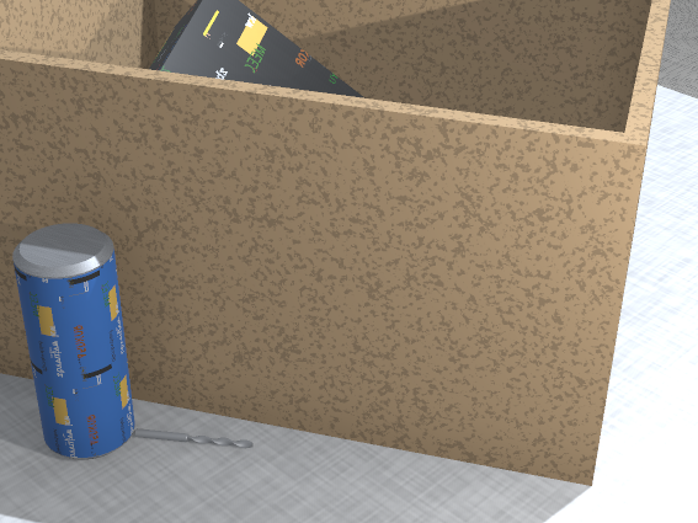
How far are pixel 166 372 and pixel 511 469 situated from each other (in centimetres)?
21.7

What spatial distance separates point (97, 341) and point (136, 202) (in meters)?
0.080

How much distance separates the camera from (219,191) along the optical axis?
643 mm

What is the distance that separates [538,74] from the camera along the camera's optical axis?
2.833 ft

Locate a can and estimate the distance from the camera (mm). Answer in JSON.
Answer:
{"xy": [75, 339], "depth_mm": 645}

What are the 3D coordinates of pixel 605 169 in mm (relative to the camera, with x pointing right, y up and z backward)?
(125, 45, -571)

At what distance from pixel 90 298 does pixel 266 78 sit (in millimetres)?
238

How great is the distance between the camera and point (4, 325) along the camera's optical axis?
29.20 inches

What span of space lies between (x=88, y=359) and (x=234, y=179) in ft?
0.425

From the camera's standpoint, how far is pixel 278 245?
0.651 metres

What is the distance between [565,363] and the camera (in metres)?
0.637

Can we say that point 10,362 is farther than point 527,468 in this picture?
Yes

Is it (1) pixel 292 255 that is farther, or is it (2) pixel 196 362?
(2) pixel 196 362

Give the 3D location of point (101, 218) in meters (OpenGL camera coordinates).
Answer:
(-0.140, 0.024, -0.676)

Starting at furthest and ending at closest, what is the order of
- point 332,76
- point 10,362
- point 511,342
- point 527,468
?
point 332,76
point 10,362
point 527,468
point 511,342

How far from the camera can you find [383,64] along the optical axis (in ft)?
2.937

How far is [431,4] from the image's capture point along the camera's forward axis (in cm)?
85.9

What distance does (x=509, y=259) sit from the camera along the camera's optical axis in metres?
0.613
